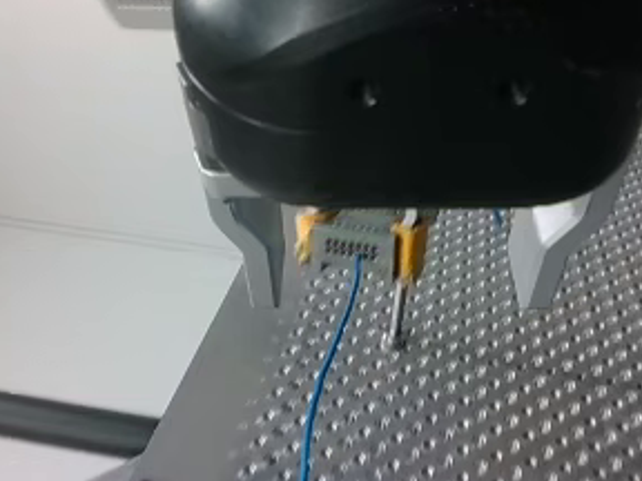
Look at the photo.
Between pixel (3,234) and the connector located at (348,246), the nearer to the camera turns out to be the connector located at (348,246).
